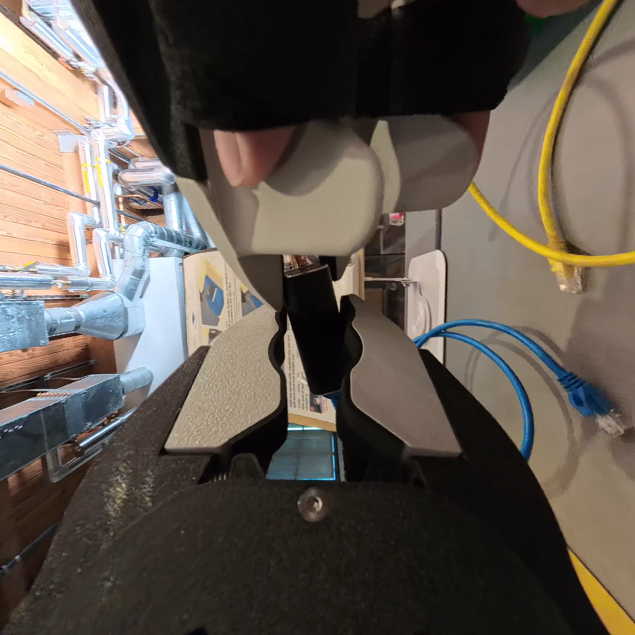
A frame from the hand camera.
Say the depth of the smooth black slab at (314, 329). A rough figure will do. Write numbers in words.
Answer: eleven centimetres
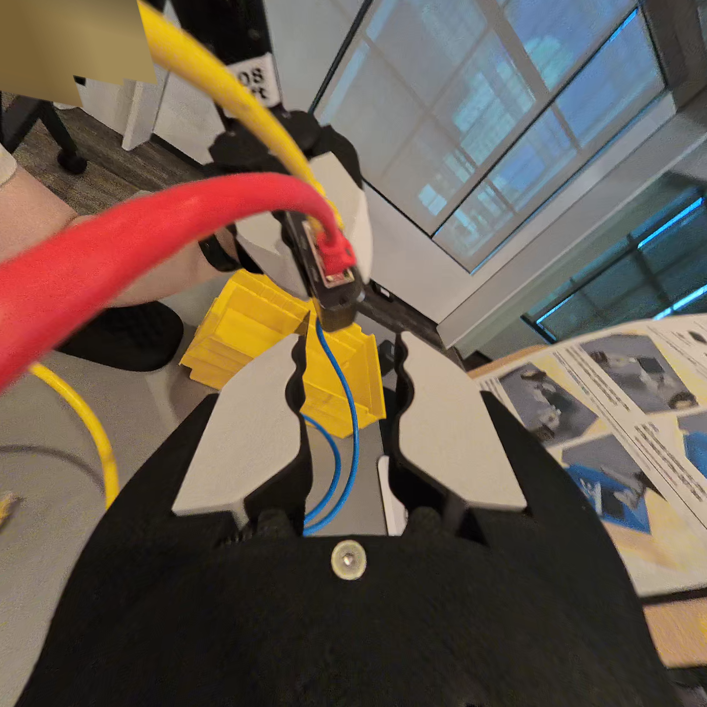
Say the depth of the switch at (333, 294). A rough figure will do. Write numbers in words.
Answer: fourteen centimetres
